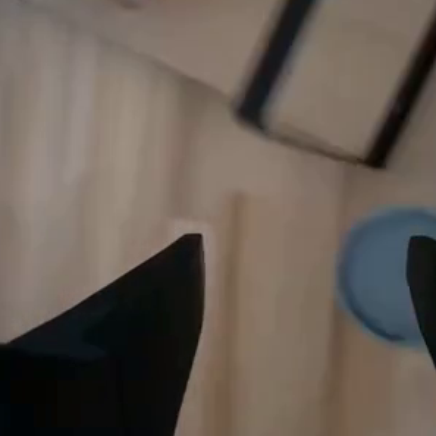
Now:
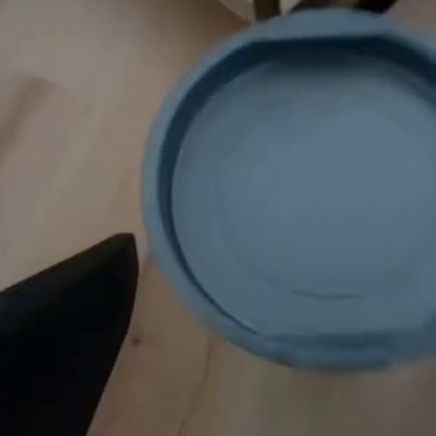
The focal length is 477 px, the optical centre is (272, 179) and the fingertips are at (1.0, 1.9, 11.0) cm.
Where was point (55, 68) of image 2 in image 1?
[245, 183]
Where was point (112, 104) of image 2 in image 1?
[288, 201]
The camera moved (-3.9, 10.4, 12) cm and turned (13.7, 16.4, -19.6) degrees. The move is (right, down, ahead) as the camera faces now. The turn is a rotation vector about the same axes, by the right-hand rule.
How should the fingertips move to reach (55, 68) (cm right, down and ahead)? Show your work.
Same point in image 1: (245, 183)
Lens distortion: small
Without the rotation = (245, 183) rotated by (-13.7, -16.4, 19.6) degrees = (81, 267)
Disparity in y = 267 - 68 = 199 px
Pixels from centre = 267 - 179 = 88 px
Depth = (focal length × move down - pixels from centre × move ahead) / disparity = (477 × 10.4 - 88 × 12) / 199 = (4960.8 - 1056) / 199 = 3904.8 / 199 = 19.6 cm
Right of the camera = (x - centre x) × depth / focal length = (55 - 272) × 19.6 / 477 = -8.9 cm
Down from the camera = (y - centre y) × depth / focal length = (68 - 179) × 19.6 / 477 = -4.6 cm
Offset = (right, down, depth) - fingertips = (-8.9, -4.6, 19.6) - (1.0, 1.9, 11.0) = (-9.9, -6.5, 8.6) cm
Between the fingers? no
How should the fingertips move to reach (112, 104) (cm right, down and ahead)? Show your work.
Same point in image 1: (288, 201)
Lens distortion: small
Without the rotation = (288, 201) rotated by (-13.7, -16.4, 19.6) degrees = (119, 300)
Disparity in y = 300 - 104 = 196 px
Pixels from centre = 300 - 179 = 121 px
Depth = (focal length × move down - pixels from centre × move ahead) / disparity = (477 × 10.4 - 121 × 12) / 196 = (4960.8 - 1452) / 196 = 3508.8 / 196 = 17.9 cm
Right of the camera = (x - centre x) × depth / focal length = (112 - 272) × 17.9 / 477 = -6.0 cm
Down from the camera = (y - centre y) × depth / focal length = (104 - 179) × 17.9 / 477 = -2.8 cm
Offset = (right, down, depth) - fingertips = (-6.0, -2.8, 17.9) - (1.0, 1.9, 11.0) = (-7.0, -4.7, 6.9) cm
Between the fingers? no
